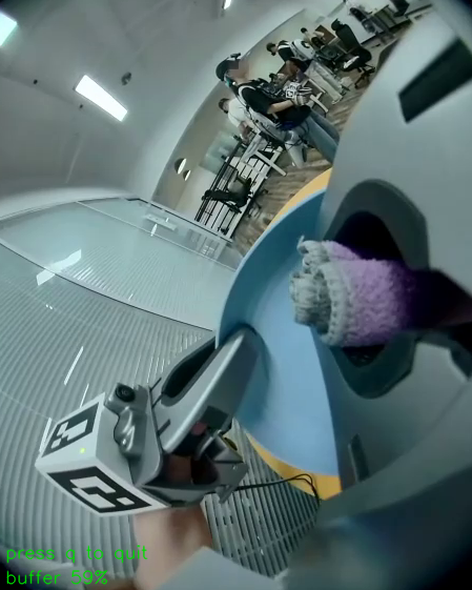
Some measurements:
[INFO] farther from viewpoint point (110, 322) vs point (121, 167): point (121, 167)
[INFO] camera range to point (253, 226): 2.80 m
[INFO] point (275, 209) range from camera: 2.28 m
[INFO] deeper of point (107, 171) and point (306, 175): point (107, 171)
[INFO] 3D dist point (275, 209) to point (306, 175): 0.70 m
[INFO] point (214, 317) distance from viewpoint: 0.96 m
